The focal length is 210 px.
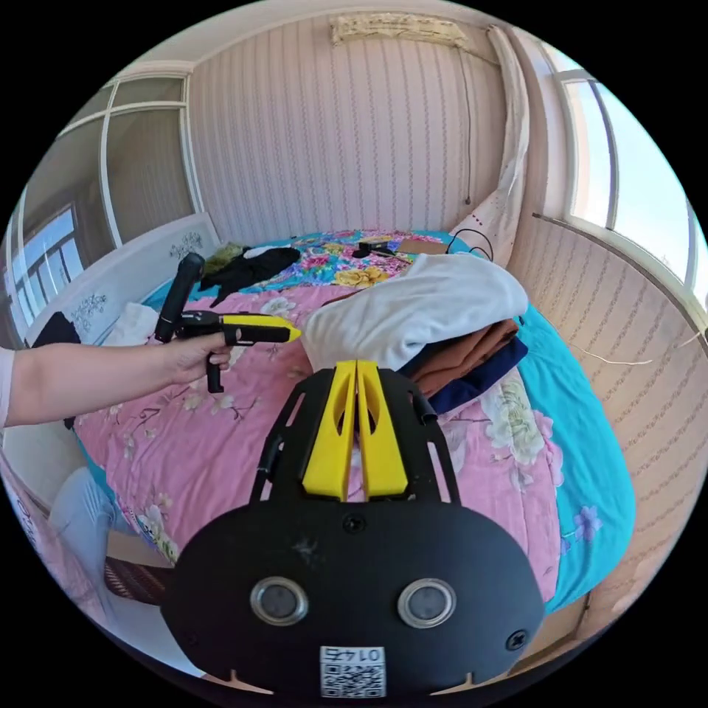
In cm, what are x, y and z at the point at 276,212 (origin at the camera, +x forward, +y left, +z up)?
(153.6, 71.6, 138.5)

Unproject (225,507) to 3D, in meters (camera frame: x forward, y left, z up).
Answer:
(0.260, 0.218, -0.241)

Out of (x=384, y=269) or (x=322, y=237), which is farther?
(x=322, y=237)

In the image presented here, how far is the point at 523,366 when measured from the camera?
1.418 ft

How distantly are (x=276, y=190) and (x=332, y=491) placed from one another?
7.120 ft

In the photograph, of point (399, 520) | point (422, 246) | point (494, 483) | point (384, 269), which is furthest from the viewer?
point (422, 246)

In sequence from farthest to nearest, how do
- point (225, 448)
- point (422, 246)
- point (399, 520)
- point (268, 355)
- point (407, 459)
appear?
point (422, 246)
point (268, 355)
point (225, 448)
point (407, 459)
point (399, 520)

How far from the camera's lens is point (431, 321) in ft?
0.764

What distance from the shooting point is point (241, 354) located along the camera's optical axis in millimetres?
537

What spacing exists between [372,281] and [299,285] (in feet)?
1.033

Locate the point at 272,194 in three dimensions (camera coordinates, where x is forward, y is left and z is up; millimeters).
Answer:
(1416, 740, 1513)

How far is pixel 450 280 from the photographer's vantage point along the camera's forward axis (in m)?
0.272

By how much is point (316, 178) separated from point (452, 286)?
183.7 cm

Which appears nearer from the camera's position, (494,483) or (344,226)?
(494,483)

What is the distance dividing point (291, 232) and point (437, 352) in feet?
6.534

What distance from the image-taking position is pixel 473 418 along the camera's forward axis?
348mm

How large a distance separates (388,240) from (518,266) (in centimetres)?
120.6

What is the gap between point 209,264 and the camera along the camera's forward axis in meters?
1.210

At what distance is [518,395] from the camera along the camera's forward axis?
0.373m

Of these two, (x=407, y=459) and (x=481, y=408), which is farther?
(x=481, y=408)

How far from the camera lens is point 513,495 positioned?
0.791 ft

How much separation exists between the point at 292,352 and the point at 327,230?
5.288 feet

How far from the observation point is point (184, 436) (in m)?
0.354
